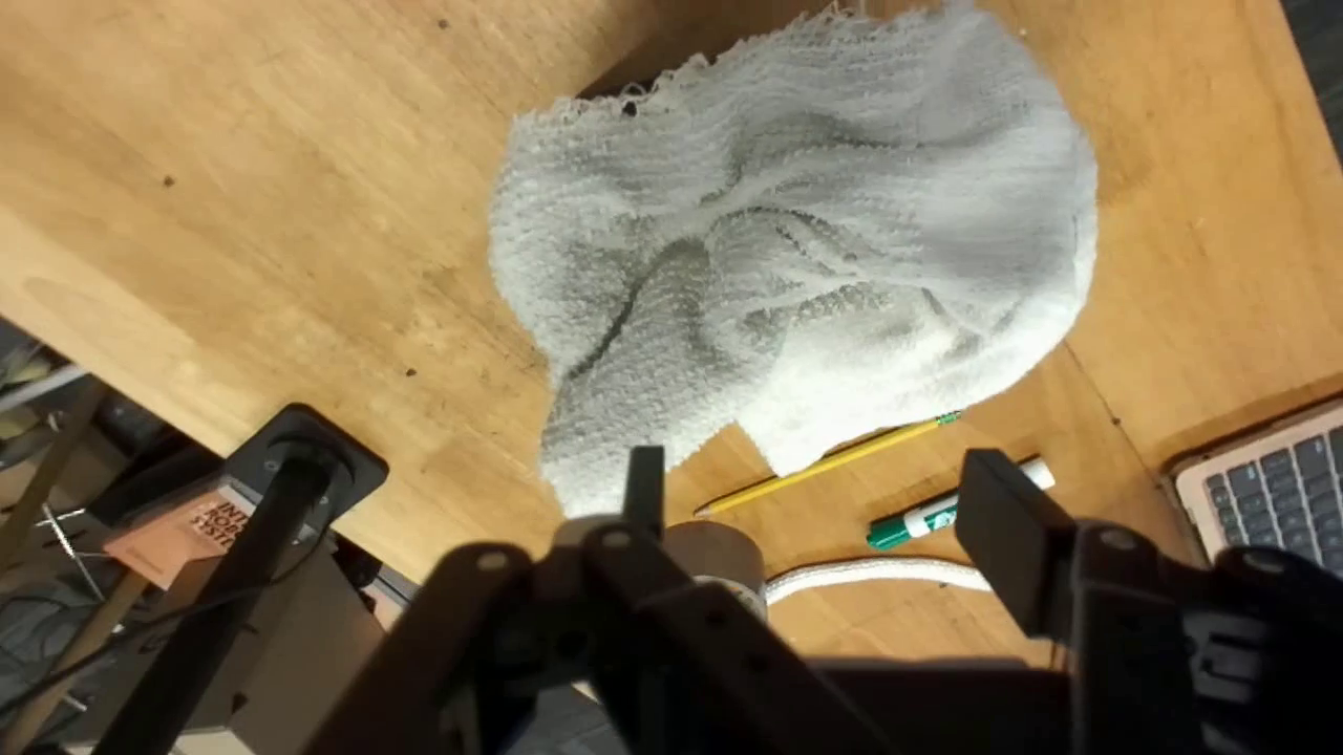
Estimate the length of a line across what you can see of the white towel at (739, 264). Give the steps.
Real size ≈ 18.2 cm
Opposite edges: (533, 335), (1089, 145)
Size in pixels = sqrt((1089 - 533)^2 + (335 - 145)^2) = 588 px
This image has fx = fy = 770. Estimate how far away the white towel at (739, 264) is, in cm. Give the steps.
Distance from the camera = focal length * real size / size in pixels = 770 * 18.2 / 588 = 23.8 cm
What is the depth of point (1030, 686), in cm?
9.2
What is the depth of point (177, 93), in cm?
36.5
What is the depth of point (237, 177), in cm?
38.9
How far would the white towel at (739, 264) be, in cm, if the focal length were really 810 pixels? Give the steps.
Distance from the camera = focal length * real size / size in pixels = 810 * 18.2 / 588 = 25.1 cm
